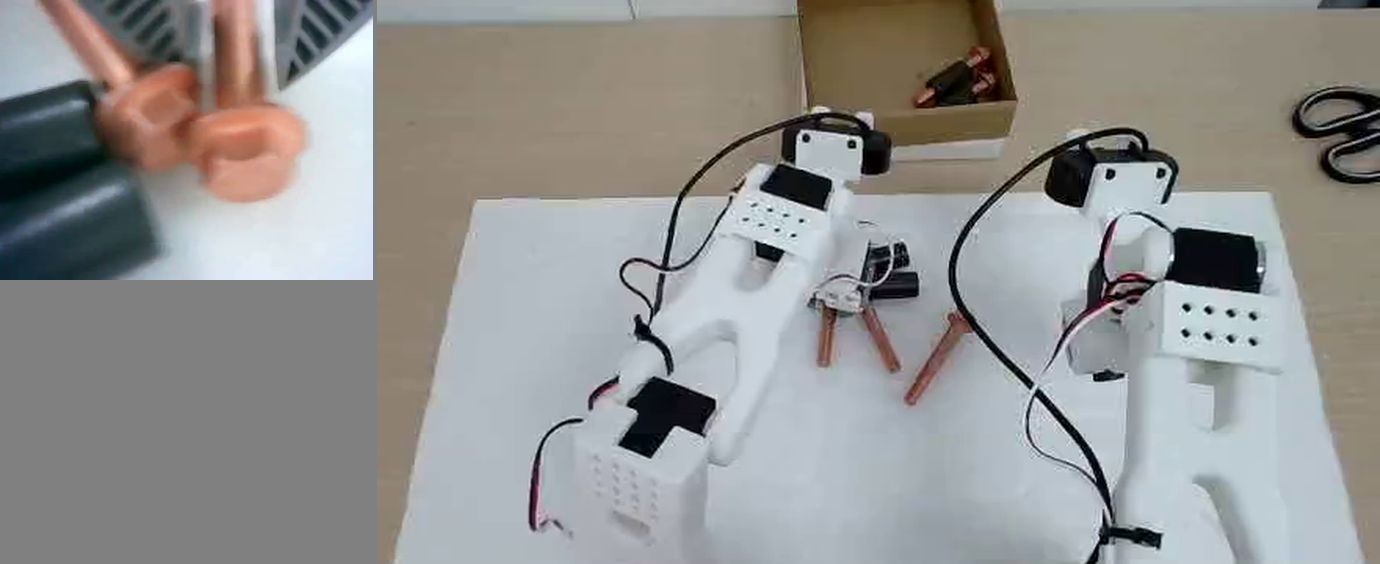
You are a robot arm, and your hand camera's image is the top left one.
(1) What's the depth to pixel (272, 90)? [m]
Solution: 0.12 metres
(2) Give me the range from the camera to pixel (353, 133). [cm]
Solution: 13 centimetres
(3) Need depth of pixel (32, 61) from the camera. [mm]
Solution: 122 millimetres
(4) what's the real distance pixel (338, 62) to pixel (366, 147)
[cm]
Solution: 5 centimetres
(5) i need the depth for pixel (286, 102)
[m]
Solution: 0.13 metres
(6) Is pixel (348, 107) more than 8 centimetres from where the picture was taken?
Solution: Yep
